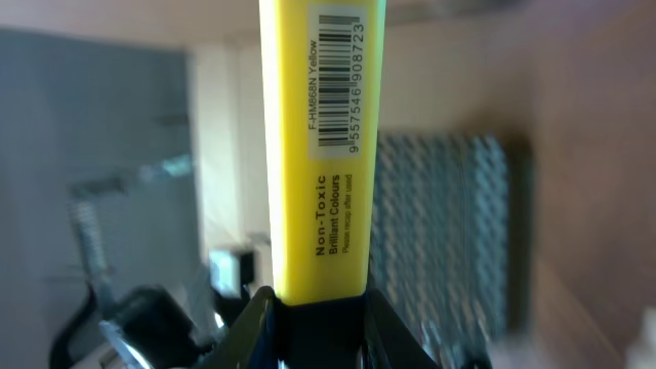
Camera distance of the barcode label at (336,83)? 0.2 feet
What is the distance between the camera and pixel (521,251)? 1.7 feet
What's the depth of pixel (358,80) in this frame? 0.2 feet
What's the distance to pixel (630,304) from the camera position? 0.9 feet
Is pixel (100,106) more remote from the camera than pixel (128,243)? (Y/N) N
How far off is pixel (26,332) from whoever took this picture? 7.6 feet
